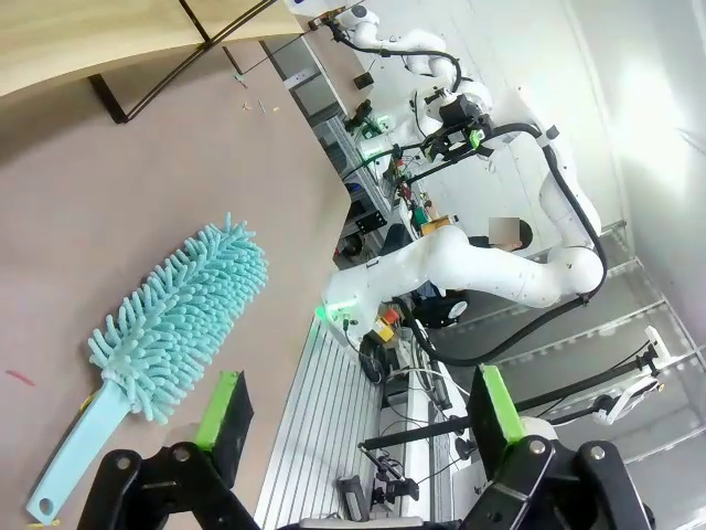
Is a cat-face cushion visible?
No.
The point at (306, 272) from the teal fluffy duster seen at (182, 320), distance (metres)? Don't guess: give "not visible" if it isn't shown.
0.37 meters or so.
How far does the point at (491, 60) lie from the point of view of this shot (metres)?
The camera is 2.93 meters from the point at (491, 60).
